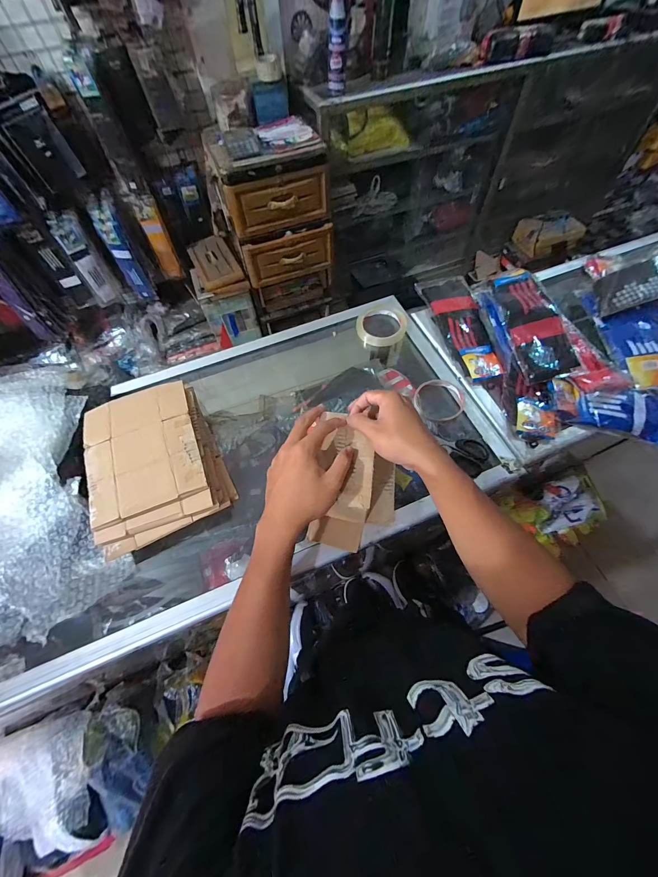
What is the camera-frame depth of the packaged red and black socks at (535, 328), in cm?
59.7
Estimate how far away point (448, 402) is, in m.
0.55
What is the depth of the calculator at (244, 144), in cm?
121.5
